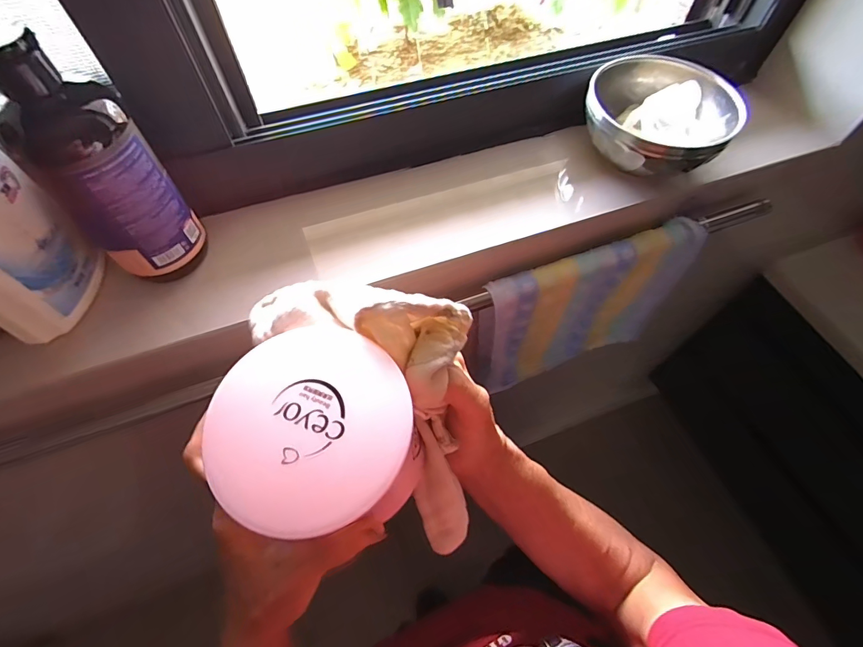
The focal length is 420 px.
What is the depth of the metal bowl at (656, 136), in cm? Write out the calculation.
Endpoints: (585, 114), (747, 114)
Actual size ≈ 15.1 cm
Size in the image = 747 − 585 = 162 px
Depth = focal length × actual size ÷ size in the image = 420 × 15.1 ÷ 162 = 39.1 cm
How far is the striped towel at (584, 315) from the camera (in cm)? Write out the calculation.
Endpoints: (494, 313), (707, 238)
Actual size ≈ 26.2 cm
Size in the image = √((707 − 494)² + (313 − 238)²) = 226 px
Depth = focal length × actual size ÷ size in the image = 420 × 26.2 ÷ 226 = 48.7 cm
